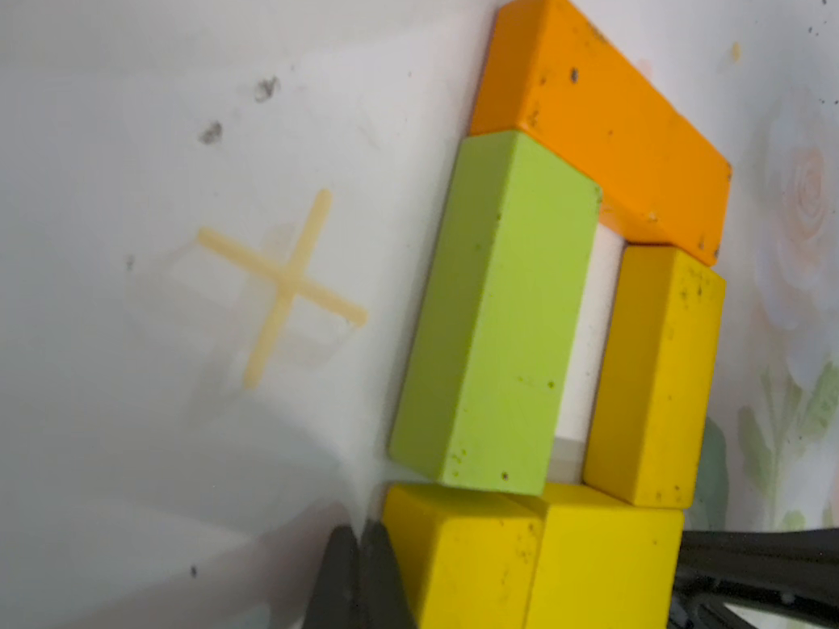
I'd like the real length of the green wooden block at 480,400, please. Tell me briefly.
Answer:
5.9 cm, roughly.
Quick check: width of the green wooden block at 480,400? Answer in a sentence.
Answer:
It measures about 3.2 cm.
